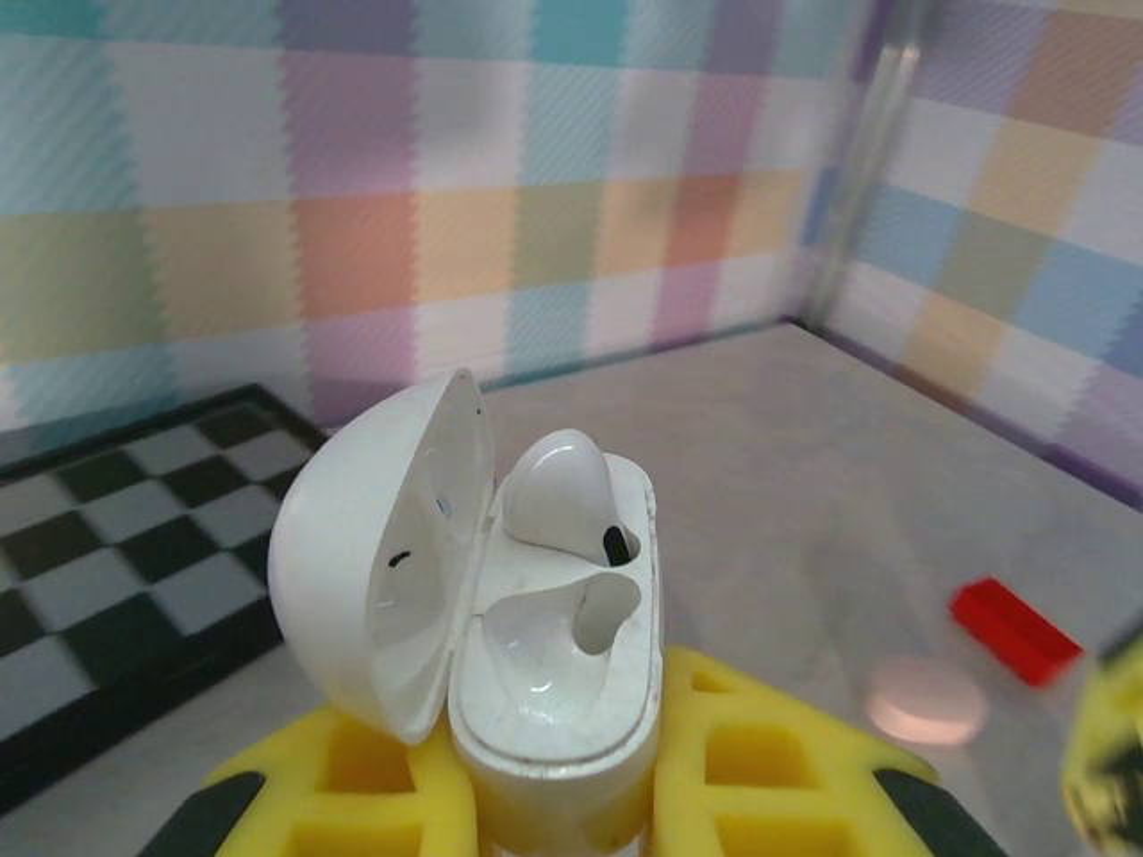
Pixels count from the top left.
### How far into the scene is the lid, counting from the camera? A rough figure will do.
2 inches

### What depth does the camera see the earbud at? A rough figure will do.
3 inches

